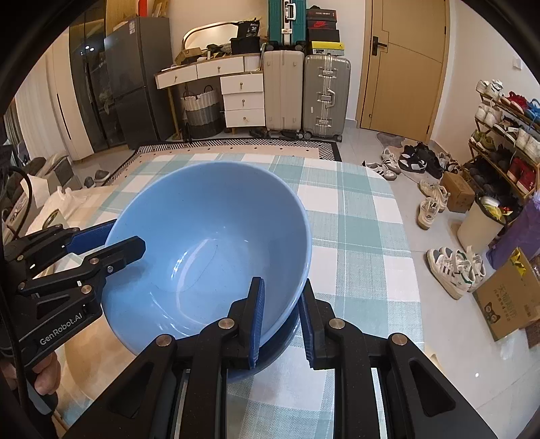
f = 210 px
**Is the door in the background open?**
No, it's closed.

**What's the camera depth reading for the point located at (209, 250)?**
It's about 22 centimeters away.

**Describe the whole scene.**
A black gripper holds a light blue bowl over a darker blue one on a table with a checked cloth. Behind the table are suitcases, a white desk with drawers and a wooden door. Shoes are scattered on the floor and stacked on a rack at the right.

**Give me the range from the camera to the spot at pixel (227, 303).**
Approximately 19 centimeters.

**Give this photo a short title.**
Robot gripper with blue bowls

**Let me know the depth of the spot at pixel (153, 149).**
I'd say 184 centimeters.

